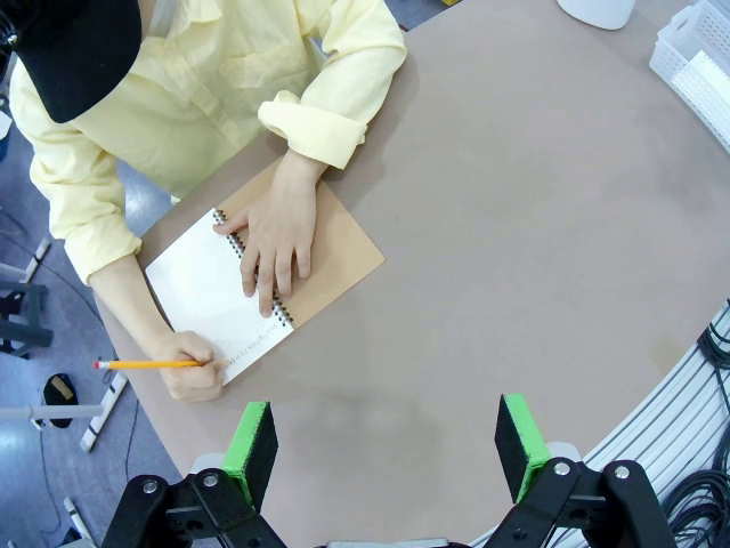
### Let me know the depth of the spiral notebook at 211,291. Measure in centimeters.
52.1

### depth from camera for the point at 302,499
Measure in centimeters.
45.5

### Report the depth value at the point at 294,418. Measure in centimeters.
47.6

### Along the viewing direction, how far away is the point at 367,220 in centimeters?
50.4

### what is distance between the spiral notebook at 211,291 and the point at 283,470
Measure in centimeters.
24.8

